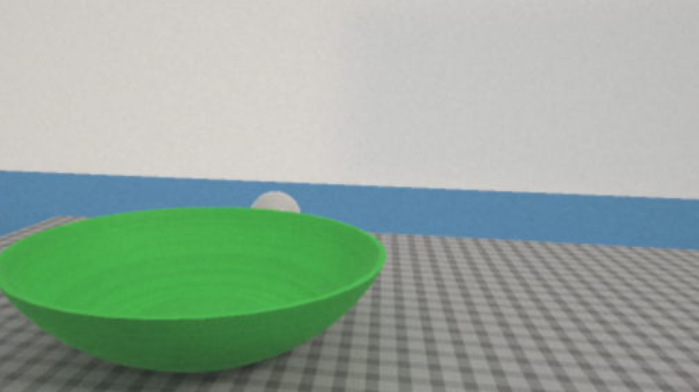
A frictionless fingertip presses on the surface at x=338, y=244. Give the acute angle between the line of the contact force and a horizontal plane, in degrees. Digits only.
32

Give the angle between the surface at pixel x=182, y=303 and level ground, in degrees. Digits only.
1

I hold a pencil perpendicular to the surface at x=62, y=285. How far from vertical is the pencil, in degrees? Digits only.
47

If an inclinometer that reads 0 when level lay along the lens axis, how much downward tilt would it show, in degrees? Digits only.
10

